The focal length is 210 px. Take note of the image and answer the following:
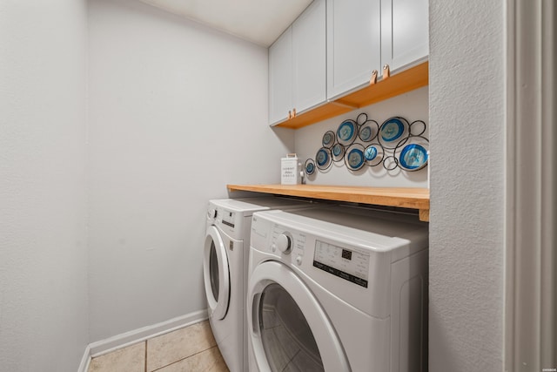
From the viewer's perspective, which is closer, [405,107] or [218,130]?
[405,107]

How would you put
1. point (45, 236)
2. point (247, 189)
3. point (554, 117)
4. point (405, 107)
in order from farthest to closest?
point (247, 189) > point (405, 107) > point (45, 236) > point (554, 117)

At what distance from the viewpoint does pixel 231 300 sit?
1.04 m

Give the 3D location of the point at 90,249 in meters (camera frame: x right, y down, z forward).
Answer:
(-1.15, 0.39, 1.30)

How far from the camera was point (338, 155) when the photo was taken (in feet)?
5.31

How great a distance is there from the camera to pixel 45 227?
748 mm

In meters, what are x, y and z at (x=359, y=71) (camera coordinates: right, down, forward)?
(0.42, -0.59, 1.10)

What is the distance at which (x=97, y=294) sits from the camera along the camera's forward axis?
133cm

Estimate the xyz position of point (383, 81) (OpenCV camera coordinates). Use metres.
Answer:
(0.51, -0.51, 1.04)

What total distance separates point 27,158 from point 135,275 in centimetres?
106

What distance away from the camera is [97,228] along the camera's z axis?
4.32 feet

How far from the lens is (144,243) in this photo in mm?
1457

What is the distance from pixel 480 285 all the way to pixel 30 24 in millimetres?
1402

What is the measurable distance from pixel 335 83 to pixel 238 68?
37.4 inches

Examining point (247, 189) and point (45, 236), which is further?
point (247, 189)

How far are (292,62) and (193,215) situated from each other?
137 cm

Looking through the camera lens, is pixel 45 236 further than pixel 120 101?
No

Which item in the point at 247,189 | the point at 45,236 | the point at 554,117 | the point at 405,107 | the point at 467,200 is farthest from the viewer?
the point at 247,189

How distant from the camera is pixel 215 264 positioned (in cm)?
144

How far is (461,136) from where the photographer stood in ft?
1.47

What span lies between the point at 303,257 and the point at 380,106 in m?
1.16

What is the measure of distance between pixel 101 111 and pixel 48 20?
0.60 meters

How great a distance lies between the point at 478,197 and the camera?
1.39 feet
